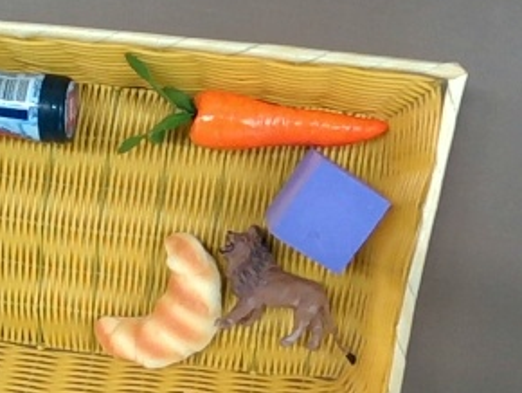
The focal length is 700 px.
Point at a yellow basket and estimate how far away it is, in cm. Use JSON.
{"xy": [17, 240], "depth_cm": 55.0}
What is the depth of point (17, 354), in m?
0.569
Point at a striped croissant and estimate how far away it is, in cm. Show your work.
Pixel: (177, 330)
Edges: (129, 359), (213, 260)
Apparent span = sqrt((213 - 129)^2 + (359 - 260)^2) = 130 px
Actual span ≈ 10.1 cm
Depth = focal length * actual span / apparent span = 700 * 10.1 / 130 = 54.4 cm
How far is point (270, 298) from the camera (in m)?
0.525
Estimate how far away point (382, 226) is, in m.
0.518
